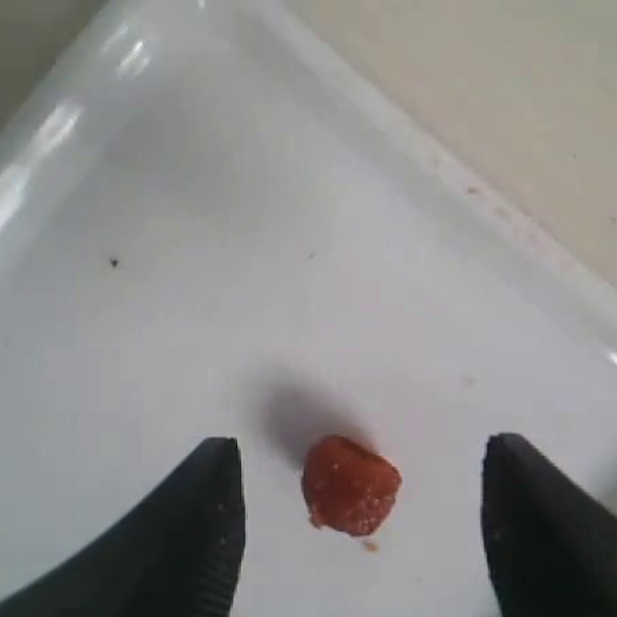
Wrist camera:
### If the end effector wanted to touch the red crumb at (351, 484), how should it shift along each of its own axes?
2 millimeters to the left; 24 millimeters down; 33 millimeters forward

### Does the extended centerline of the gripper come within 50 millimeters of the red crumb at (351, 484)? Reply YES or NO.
YES

